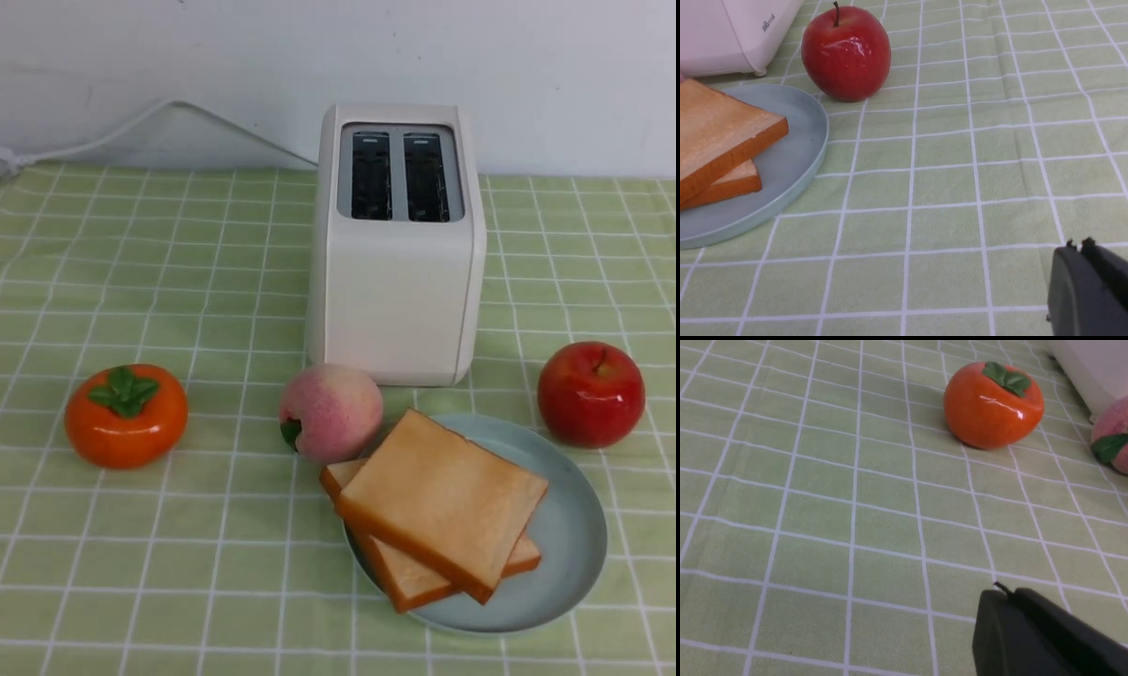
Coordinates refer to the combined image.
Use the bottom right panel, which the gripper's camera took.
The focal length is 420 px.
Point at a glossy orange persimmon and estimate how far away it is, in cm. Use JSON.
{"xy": [992, 404], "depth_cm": 33.4}
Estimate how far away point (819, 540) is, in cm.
25.2
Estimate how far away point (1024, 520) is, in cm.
31.6
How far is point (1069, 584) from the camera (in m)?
0.279
